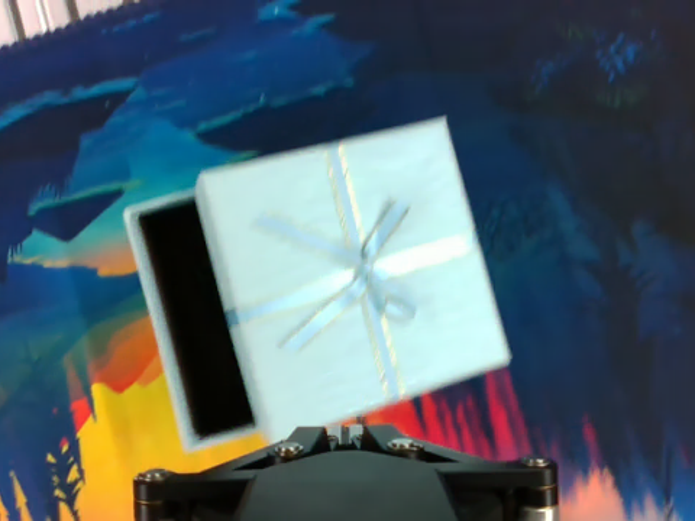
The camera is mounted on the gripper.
Measured from the camera, the point at <382, 31> is 18.0 in away.
The camera sees the point at <504, 196> at a depth of 17.8 in.
Between the point at <637, 416> and the point at <320, 149>, the more distant from the lens is the point at <637, 416>.
From the viewpoint of this photo, the point at <658, 154> is 17.8 in away.
From the lens, the point at <527, 39> is about 17.9 in away.
A string stretched from the point at <658, 154> to the point at <320, 149> would measure 9.5 in.
Between the point at <504, 196> and the point at <637, 416>, the distance is 7.0 in.
